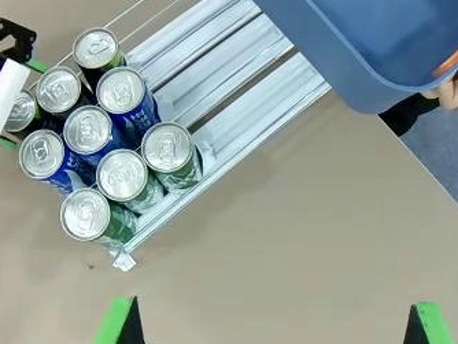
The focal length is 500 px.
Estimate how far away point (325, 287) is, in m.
0.598
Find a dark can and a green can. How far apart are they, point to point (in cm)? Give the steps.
Dark can: pixel (124, 93), depth ~ 49.0 cm
Green can: pixel (91, 217), depth ~ 46.2 cm
Difference in the image plane ~ 12.7 cm
Depth difference = 49.0 - 46.2 = 2.8 cm
Total distance = sqrt(difference in the image plane**2 + depth difference**2) = sqrt(12.7**2 + 2.8**2) = 13.0 cm
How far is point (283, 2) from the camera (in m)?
0.387
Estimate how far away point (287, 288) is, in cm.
59.5
